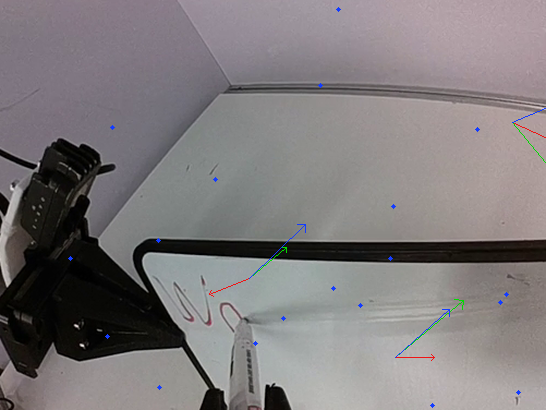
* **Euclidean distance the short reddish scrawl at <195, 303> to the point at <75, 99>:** 52.0 cm
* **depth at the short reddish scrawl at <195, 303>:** 18.5 cm
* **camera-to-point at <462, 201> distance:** 35.7 cm
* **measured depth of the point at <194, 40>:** 70.2 cm
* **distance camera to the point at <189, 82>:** 71.4 cm
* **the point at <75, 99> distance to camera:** 55.3 cm
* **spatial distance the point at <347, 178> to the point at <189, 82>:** 42.6 cm
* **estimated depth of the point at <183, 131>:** 73.3 cm
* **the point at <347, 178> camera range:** 45.0 cm
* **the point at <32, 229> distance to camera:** 16.8 cm
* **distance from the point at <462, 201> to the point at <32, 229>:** 37.4 cm
